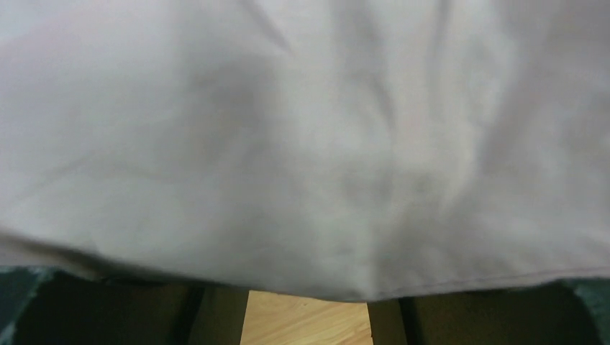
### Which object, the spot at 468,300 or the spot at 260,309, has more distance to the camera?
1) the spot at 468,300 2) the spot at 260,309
2) the spot at 260,309

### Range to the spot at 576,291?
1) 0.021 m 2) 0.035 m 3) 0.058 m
2) 0.035 m

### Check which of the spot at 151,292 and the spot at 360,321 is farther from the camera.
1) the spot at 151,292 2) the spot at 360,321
2) the spot at 360,321

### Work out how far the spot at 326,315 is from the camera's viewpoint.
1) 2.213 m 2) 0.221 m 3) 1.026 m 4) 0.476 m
4) 0.476 m

